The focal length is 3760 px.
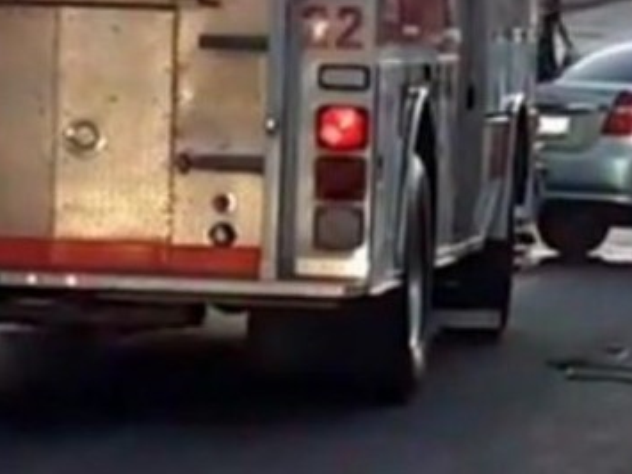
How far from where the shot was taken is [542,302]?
21.0 m

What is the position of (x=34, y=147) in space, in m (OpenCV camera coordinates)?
(-1.04, -0.33, 13.88)

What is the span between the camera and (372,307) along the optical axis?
14.8 meters

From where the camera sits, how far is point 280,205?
1385cm

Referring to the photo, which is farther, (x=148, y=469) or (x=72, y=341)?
(x=72, y=341)

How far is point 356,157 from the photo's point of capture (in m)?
13.9

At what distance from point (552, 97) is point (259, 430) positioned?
32.6ft

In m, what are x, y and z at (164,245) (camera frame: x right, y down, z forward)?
(-0.56, 0.03, 13.86)

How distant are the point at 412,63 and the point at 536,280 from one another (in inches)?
312

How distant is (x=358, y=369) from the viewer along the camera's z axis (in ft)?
49.3

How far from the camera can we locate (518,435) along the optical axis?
14.6 m

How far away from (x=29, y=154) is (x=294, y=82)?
40.2 inches

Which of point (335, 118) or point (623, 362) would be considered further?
point (623, 362)

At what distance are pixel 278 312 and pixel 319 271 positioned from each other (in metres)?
0.79

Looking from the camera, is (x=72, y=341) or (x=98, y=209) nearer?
(x=98, y=209)

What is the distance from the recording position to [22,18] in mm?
13858

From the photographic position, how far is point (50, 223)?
45.7ft

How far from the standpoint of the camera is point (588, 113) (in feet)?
78.1

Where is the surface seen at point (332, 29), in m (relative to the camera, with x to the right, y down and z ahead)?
(0.06, -0.76, 13.83)

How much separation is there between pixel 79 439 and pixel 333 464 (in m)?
1.00

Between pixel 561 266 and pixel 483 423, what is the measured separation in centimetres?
905
